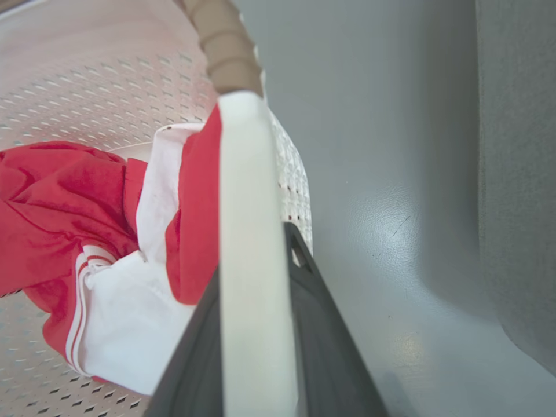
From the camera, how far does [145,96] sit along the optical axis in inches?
6.40

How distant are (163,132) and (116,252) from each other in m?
0.077

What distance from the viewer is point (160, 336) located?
0.483ft

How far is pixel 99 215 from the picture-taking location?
0.540 feet

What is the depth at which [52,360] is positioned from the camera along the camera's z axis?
18.7 centimetres

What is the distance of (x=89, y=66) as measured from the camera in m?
0.141

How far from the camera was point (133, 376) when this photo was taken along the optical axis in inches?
5.96

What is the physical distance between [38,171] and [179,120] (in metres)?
0.095

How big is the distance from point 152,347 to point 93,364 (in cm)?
4.2

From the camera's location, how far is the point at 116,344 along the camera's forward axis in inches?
5.87

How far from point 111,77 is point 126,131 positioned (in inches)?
1.77

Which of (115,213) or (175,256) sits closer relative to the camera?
(175,256)

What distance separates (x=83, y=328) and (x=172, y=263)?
7.2 centimetres

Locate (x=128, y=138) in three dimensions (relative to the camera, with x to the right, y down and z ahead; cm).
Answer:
(-10.7, -5.0, 19.4)

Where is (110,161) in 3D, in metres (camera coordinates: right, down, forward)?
(-0.111, -0.032, 0.180)

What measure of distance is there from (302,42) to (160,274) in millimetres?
255

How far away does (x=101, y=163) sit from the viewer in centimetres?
17.3

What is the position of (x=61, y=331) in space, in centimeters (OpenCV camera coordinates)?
(-12.9, 7.4, 15.6)

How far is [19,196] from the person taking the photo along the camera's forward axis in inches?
6.14

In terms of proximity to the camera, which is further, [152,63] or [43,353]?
[43,353]
